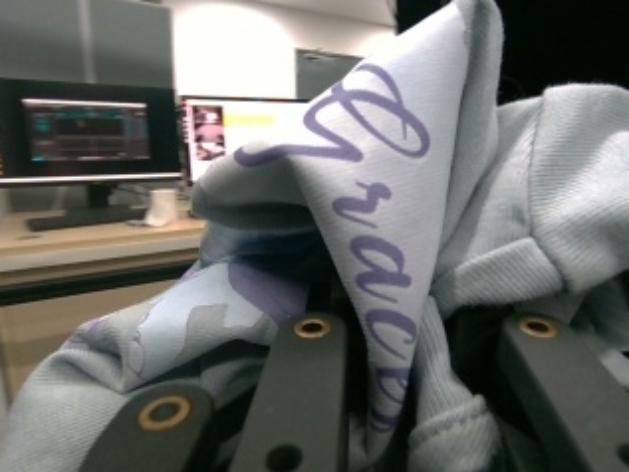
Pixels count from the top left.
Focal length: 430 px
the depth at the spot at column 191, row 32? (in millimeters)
1868 mm
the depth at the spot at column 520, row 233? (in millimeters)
79 mm
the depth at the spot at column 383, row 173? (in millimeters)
76 mm
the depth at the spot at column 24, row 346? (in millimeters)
1270 mm
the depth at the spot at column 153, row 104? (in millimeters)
1631 mm
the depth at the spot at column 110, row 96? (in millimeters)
1575 mm
